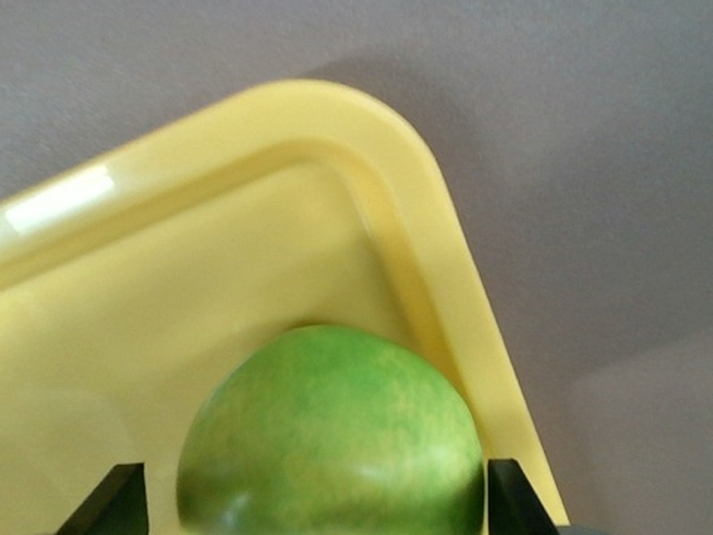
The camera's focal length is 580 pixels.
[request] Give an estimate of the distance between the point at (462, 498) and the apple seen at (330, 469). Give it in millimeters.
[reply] 34 millimetres
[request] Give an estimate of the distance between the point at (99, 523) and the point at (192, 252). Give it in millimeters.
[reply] 79 millimetres
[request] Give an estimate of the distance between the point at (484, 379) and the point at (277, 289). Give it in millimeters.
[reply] 66 millimetres
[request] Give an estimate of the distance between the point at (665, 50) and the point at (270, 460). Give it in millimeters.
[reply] 152 millimetres
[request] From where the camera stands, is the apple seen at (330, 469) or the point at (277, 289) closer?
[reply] The apple seen at (330, 469) is closer to the camera.
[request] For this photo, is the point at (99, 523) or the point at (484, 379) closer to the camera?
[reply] The point at (99, 523) sits closer.
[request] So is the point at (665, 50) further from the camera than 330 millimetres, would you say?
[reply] No.
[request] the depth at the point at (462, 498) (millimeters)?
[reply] 137 millimetres, roughly.
